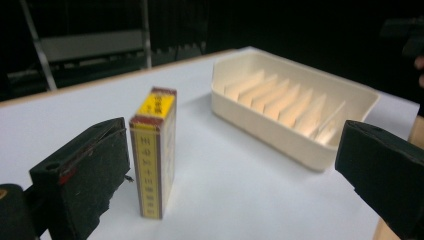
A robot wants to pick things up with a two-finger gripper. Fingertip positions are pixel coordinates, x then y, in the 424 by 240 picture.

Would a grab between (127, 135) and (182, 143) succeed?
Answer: Yes

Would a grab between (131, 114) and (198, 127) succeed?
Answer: Yes

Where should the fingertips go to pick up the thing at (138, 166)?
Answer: [[119, 142], [189, 118]]

